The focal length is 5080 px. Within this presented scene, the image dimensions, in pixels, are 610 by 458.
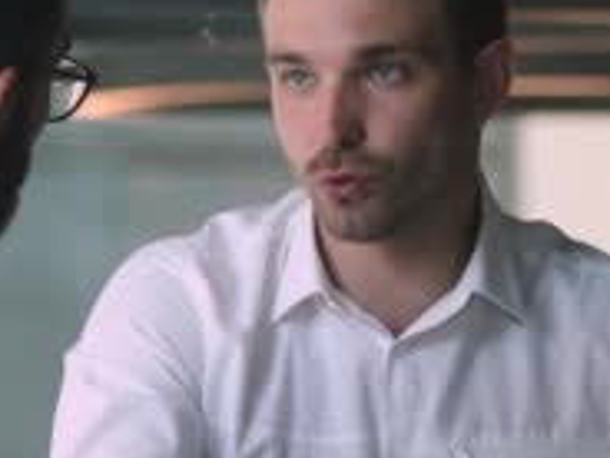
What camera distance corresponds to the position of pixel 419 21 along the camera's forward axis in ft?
17.3

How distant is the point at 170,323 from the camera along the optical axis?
529 centimetres

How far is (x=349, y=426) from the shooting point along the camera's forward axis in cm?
531

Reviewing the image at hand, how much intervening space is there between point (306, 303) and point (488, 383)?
0.21 m

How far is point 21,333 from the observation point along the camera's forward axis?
854cm

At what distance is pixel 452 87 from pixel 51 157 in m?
3.28

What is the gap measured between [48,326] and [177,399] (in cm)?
333

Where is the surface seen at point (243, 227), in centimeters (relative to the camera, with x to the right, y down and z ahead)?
(-7, 0, 541)

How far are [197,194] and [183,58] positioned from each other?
11.5 inches

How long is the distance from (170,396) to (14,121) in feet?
3.90

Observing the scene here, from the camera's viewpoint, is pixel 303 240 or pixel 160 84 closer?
pixel 303 240

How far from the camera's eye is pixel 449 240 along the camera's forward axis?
5.35 m

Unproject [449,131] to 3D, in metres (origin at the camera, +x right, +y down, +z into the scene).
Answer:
(0.15, -0.10, 5.28)

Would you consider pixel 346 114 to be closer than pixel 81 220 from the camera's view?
Yes

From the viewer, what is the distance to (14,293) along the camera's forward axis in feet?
28.0

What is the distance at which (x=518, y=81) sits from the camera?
8.68 m

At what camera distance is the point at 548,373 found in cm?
538

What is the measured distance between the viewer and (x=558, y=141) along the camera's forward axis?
350 inches

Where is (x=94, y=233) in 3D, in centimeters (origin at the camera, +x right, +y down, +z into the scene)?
(-36, 1, 858)

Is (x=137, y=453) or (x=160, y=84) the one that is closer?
(x=137, y=453)

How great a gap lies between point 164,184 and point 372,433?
3302mm
